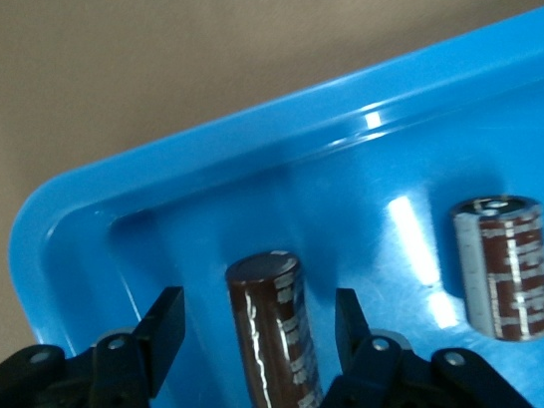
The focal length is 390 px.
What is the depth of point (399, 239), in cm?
15.8
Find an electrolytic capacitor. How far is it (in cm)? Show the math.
Location: (272, 329)
Edges: (238, 338), (309, 327)
Size in the image = √((309 − 238)² + (338 − 327)²) = 72 px
Actual size ≈ 2.8 cm
Distance = focal length × actual size ÷ size in the image = 390 × 2.8 ÷ 72 = 15.2 cm
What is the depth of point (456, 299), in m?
0.161
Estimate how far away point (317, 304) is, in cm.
16.5
